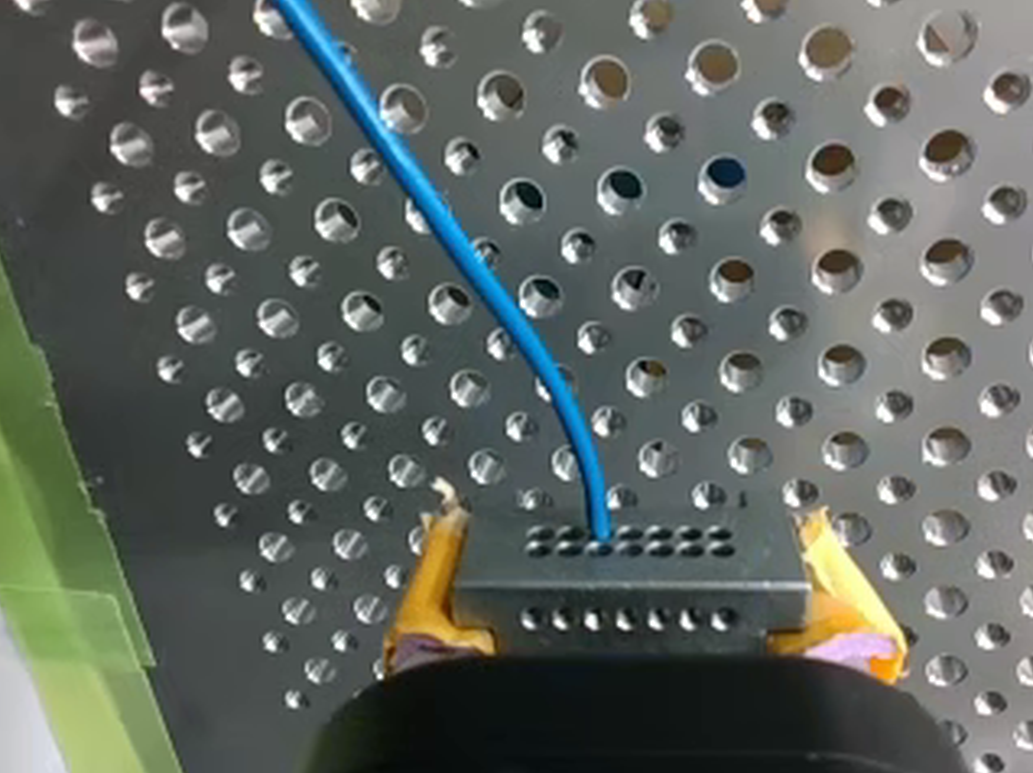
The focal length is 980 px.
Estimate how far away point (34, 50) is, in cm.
19.7
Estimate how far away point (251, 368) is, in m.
0.225
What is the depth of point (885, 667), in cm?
11.5
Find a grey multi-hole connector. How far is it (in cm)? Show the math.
Location: (687, 589)
Endpoints: (456, 581), (807, 581)
Size in pixels = 807 − 456 = 351 px
Physical size ≈ 4.0 cm
Depth = focal length × physical size / size in pixels = 980 × 4.0 / 351 = 11.2 cm
